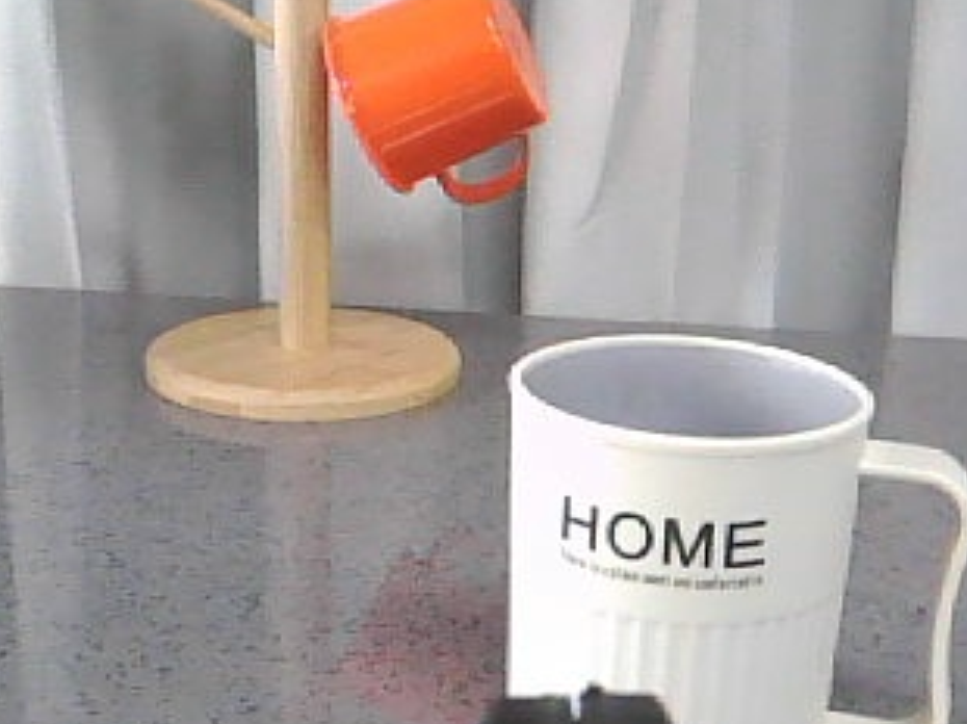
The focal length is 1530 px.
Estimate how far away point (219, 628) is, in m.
0.44
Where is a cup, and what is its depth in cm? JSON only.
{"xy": [438, 79], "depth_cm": 59.0}
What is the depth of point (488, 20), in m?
0.59
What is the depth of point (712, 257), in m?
0.76
